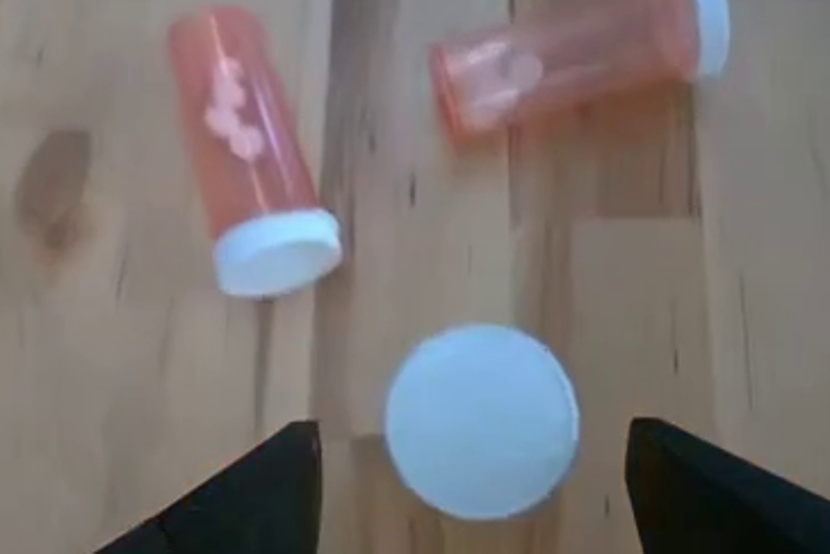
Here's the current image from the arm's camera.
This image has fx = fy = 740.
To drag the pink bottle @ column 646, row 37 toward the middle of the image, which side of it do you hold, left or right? left
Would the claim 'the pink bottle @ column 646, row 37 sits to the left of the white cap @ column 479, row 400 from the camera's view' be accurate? no
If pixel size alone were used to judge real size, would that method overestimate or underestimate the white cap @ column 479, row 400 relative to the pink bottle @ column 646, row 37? overestimate
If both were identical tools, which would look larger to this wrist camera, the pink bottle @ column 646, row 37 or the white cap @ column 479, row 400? the white cap
